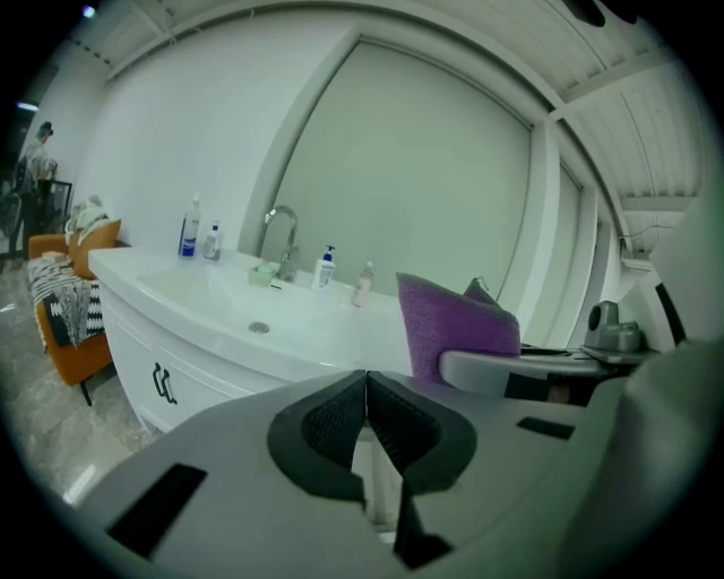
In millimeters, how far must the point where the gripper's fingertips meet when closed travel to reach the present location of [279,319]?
518

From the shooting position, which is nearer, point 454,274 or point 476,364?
point 476,364

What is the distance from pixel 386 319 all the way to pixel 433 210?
26.47 inches

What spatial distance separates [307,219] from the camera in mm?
793

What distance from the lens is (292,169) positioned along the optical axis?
726 mm

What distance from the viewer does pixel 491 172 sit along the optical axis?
0.832 meters

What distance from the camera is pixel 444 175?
0.815m

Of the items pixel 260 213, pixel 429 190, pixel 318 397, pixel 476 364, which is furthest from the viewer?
pixel 429 190

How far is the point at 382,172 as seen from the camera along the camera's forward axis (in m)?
0.782

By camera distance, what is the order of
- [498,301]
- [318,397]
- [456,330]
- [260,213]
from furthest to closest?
[498,301]
[260,213]
[456,330]
[318,397]

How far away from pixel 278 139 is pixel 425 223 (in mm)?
836

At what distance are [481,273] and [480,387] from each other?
113.7cm

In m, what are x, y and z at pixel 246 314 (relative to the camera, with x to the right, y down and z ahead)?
(-0.397, 0.093, 0.506)

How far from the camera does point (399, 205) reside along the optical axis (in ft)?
2.719

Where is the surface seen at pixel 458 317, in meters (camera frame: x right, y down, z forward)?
(0.064, 0.020, 0.106)

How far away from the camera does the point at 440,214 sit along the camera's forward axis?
33.93 inches

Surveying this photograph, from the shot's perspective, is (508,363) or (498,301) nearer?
(508,363)

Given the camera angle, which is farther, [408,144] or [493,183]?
[493,183]

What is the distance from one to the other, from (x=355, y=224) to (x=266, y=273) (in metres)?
0.489

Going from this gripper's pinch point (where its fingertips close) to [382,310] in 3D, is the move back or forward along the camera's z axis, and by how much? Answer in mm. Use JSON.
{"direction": "forward", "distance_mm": 552}

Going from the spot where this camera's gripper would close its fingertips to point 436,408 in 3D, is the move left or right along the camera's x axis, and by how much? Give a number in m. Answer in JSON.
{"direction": "right", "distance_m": 0.021}

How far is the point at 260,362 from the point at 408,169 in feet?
3.336

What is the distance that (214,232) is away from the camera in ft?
1.719

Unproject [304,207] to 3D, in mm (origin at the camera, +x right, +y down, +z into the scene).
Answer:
(-293, -398, 778)

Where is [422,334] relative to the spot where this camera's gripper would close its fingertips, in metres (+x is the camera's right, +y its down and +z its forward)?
(0.035, -0.019, 0.009)

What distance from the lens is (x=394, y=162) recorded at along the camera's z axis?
774 millimetres

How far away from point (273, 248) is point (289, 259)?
1.006 ft
